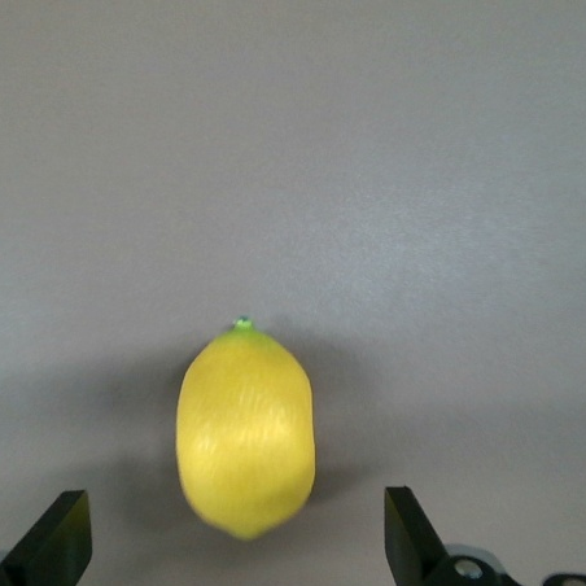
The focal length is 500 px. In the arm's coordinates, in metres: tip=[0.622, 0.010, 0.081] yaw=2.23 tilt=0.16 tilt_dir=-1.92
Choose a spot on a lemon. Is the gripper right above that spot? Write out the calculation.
Lemon: pixel (244, 428)
Where the gripper would land: (250, 466)
Offset right in the image ≈ -0.002 m
Offset up in the image ≈ 0.014 m
Image right, in the arm's axes = (cos(yaw), sin(yaw)) = (cos(2.23), sin(2.23)) = (-0.612, 0.790)
Image up, in the arm's axes = (-sin(yaw), cos(yaw)) = (-0.790, -0.612)
Move = offset right * image right + offset up * image up = -0.002 * (-0.612, 0.790) + 0.014 * (-0.790, -0.612) = (-0.010, -0.010) m
Goal = tip + move = (0.622, 0.010) + (-0.010, -0.010) = (0.612, 0.000) m
Distance to move = sqrt((-0.010)^2 + (-0.010)^2) = 0.014 m
Lined up (within 0.02 m)? 0.014 < 0.02, so yes
